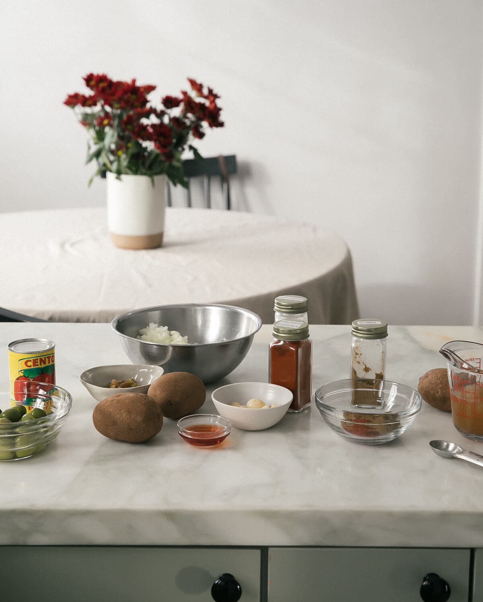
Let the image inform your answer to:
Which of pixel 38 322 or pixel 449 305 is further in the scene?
pixel 449 305

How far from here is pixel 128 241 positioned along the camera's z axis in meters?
2.17

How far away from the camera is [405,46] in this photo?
3527mm

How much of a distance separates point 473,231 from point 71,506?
3.47m

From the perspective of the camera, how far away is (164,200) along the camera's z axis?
2.13 m

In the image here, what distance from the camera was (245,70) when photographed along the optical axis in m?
3.61

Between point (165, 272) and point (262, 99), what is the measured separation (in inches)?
79.0

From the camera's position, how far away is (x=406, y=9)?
137 inches

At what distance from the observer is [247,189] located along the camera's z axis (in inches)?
149

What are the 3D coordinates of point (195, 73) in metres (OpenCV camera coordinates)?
(-0.25, -1.25, 3.64)

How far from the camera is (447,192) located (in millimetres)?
3713

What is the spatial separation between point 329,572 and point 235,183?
3.19 m

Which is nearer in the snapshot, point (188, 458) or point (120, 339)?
point (188, 458)

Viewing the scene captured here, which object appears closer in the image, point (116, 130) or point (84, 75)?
point (116, 130)

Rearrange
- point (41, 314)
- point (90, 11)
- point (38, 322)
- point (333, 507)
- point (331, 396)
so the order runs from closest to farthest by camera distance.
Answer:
1. point (333, 507)
2. point (331, 396)
3. point (38, 322)
4. point (41, 314)
5. point (90, 11)

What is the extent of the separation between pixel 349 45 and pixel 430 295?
4.85ft

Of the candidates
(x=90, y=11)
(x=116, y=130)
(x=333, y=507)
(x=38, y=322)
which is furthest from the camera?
(x=90, y=11)

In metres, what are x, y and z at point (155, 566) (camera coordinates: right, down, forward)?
(-0.10, 0.30, 0.74)

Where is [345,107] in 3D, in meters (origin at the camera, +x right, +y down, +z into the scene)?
(0.57, -1.06, 3.63)

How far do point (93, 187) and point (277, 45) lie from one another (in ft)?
4.25

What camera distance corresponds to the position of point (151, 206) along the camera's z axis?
81.9 inches

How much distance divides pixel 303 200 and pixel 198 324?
8.90 feet

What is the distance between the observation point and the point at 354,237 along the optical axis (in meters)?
3.79
